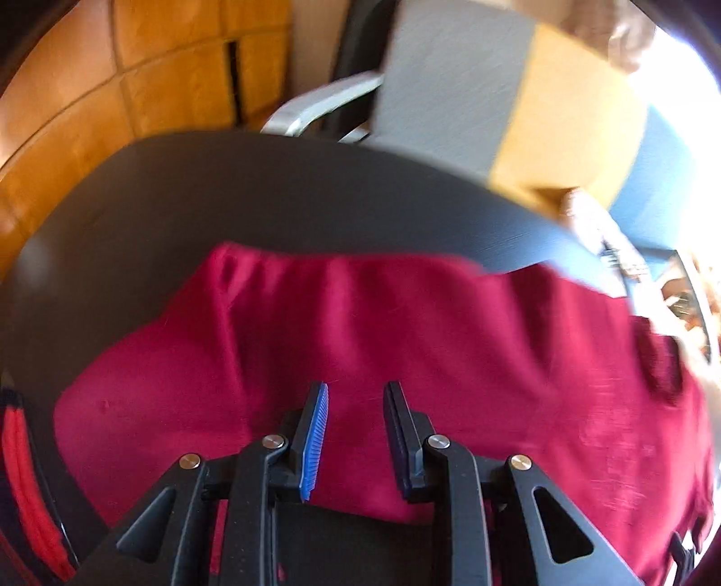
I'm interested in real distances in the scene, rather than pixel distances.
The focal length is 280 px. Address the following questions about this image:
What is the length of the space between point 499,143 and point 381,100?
349 mm

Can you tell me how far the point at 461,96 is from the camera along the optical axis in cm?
51.6

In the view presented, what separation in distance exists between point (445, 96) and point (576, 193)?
431 millimetres

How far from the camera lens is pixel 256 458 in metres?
0.061

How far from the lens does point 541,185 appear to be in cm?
58.8

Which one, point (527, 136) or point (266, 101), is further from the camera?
point (266, 101)

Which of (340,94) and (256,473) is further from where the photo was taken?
(340,94)

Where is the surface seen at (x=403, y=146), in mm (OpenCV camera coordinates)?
(122, -421, 599)

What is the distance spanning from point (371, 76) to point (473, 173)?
37.0cm

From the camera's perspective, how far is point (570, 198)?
1.699 feet

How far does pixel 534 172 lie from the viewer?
0.575 metres

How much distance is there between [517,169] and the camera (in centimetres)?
59.4

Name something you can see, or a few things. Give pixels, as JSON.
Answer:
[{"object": "dark table", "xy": [252, 194]}]

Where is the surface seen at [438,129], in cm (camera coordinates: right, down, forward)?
(22.7, -50.7, 61.2)

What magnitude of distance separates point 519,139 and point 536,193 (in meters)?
0.155

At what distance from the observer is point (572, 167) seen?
0.503 m

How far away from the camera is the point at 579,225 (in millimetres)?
453
